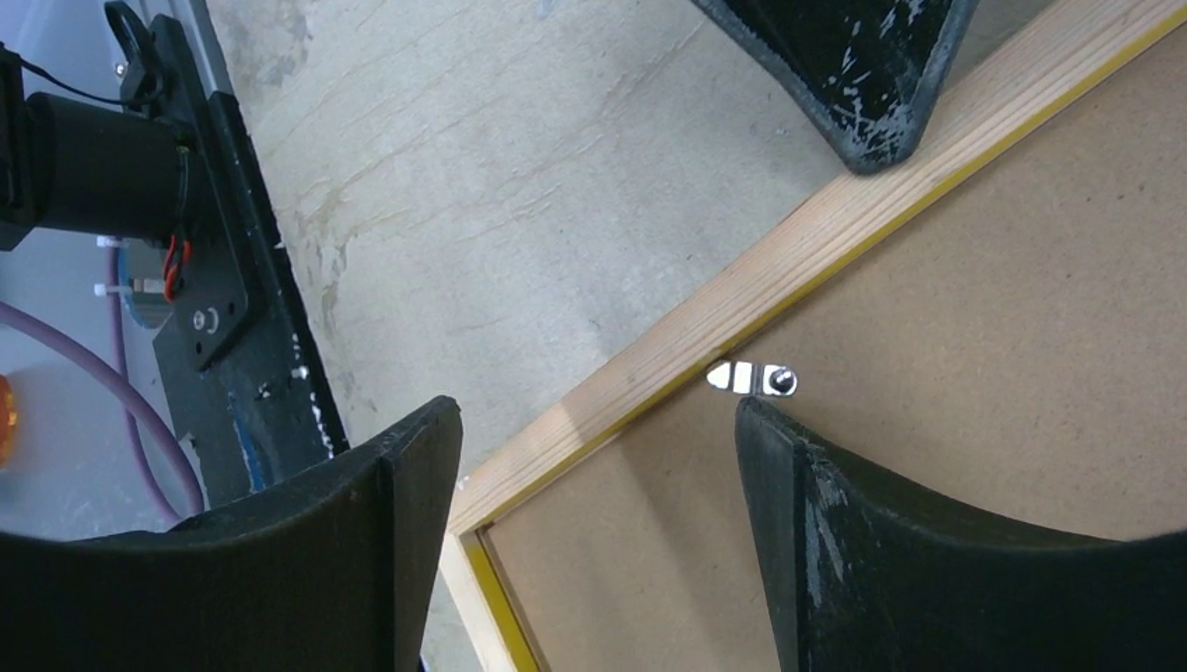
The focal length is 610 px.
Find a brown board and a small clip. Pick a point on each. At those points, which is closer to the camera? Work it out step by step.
Brown board: pixel (983, 350), depth ≈ 12.6 cm
Small clip: pixel (735, 377), depth ≈ 15.6 cm
Depths: 12.6 < 15.6
Closer: brown board
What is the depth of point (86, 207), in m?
0.283
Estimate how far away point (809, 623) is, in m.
0.099
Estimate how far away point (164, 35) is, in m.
0.337
